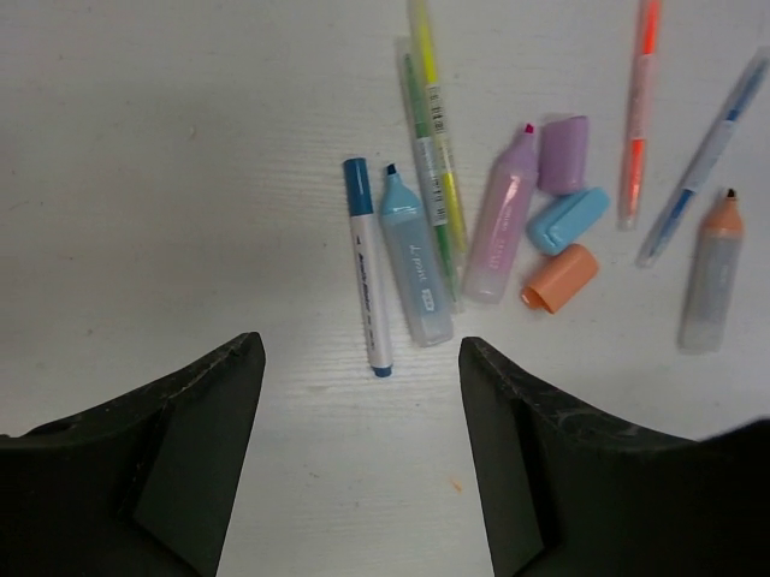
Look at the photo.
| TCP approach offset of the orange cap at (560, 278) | 0.098 m |
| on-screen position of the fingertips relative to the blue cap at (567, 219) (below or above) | below |
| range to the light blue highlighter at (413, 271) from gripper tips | 0.118 m |
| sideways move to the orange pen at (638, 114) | right by 0.159 m |
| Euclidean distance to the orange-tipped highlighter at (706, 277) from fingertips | 0.261 m |
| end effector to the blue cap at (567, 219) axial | 0.121 m |
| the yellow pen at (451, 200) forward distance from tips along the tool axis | 0.127 m |
